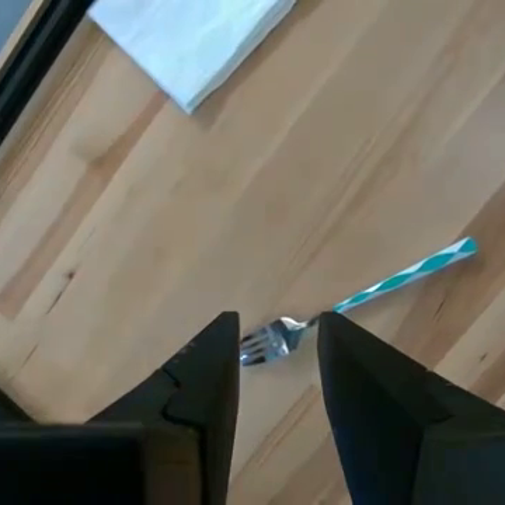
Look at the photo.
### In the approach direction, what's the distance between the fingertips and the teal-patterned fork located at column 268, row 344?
Approximately 187mm

